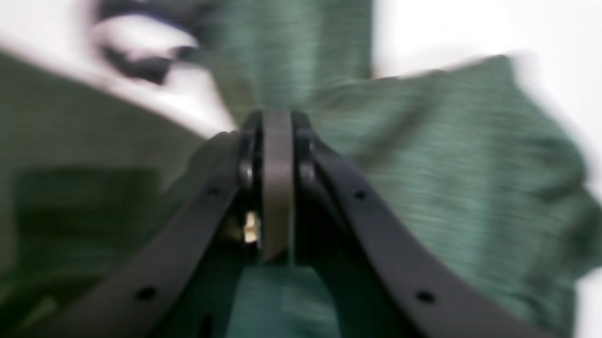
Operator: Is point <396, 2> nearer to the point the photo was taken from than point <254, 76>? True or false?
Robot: False.
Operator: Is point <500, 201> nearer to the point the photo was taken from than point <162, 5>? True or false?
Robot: False.
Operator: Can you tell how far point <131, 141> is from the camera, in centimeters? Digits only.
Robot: 12.0
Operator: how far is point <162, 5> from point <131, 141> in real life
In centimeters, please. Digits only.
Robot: 5.4
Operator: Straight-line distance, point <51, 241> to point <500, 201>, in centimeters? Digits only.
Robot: 20.5
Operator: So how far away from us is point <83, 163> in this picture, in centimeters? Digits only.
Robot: 11.5
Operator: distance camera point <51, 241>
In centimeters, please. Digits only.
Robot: 11.2
